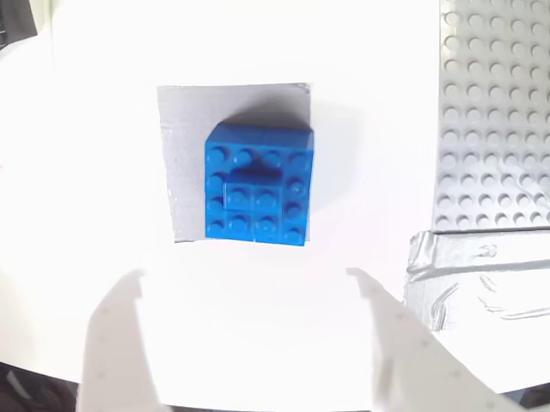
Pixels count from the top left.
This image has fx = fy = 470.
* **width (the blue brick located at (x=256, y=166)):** 1.3 inches
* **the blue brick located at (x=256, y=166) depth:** 5.5 inches
